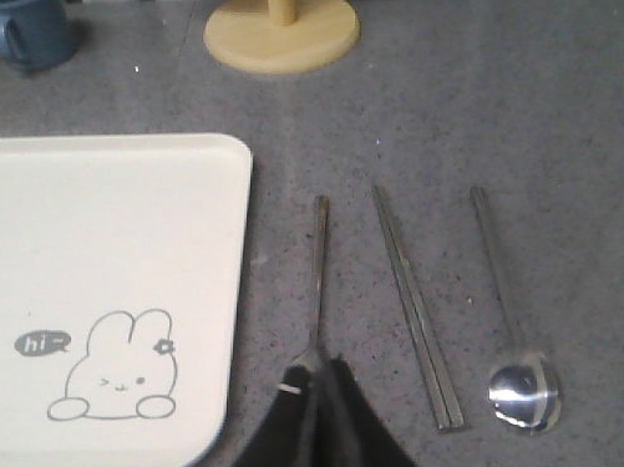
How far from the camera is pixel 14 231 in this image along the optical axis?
16.53 inches

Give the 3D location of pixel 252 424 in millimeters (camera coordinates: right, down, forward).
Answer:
(-31, 99, 319)

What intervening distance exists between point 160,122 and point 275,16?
0.165 m

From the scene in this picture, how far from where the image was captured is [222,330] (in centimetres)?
35.7

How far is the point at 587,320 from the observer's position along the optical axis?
355 millimetres

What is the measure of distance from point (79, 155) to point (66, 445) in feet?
0.782

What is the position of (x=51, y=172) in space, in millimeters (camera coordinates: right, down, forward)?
(-195, -46, 461)

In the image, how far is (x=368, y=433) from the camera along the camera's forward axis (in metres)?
0.087

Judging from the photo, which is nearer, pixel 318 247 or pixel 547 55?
pixel 318 247

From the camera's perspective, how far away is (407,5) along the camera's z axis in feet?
2.051

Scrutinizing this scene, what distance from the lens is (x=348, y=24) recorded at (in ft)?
1.910

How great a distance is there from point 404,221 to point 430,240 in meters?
0.024

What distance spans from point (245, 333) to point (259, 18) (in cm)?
35.8

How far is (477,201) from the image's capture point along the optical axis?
1.388ft

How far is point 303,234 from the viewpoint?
411mm

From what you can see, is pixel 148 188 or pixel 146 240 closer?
pixel 146 240

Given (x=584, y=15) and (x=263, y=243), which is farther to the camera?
(x=584, y=15)

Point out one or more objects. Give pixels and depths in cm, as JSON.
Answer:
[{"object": "fork", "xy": [318, 272], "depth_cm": 38.7}, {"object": "chopsticks", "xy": [414, 301], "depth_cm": 36.6}, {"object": "spoon", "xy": [511, 320], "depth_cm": 35.6}]
